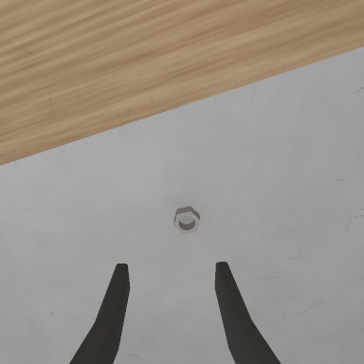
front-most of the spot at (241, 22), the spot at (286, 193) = the spot at (241, 22)
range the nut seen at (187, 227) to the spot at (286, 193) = 5.6 cm
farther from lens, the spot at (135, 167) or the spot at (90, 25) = the spot at (135, 167)
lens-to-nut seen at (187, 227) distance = 14.0 cm
